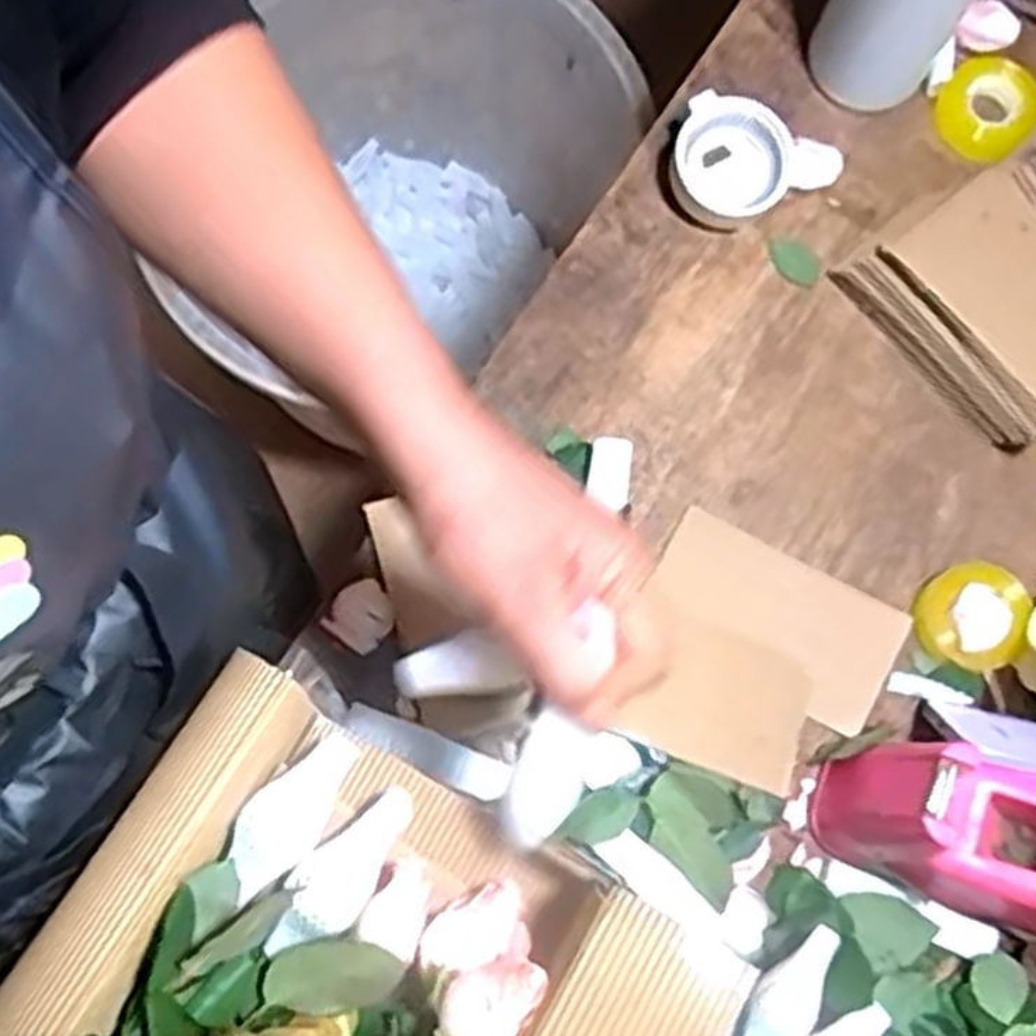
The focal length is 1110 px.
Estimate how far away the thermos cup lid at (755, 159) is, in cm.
63.7
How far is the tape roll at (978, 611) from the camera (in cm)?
59.5
